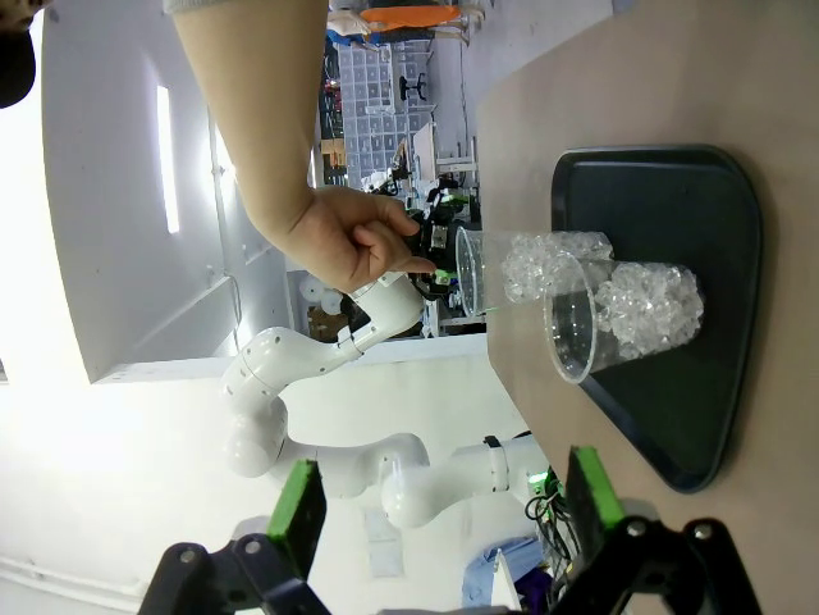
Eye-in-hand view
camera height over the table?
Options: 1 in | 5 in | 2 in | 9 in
9 in
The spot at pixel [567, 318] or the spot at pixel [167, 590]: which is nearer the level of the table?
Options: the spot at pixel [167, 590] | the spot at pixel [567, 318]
the spot at pixel [567, 318]
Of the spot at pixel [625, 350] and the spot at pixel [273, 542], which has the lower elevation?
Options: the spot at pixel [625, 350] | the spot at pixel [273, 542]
the spot at pixel [625, 350]
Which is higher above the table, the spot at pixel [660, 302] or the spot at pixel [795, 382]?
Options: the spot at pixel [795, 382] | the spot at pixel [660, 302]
the spot at pixel [660, 302]
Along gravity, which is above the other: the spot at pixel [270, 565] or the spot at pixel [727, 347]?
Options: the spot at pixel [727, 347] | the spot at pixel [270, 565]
the spot at pixel [270, 565]
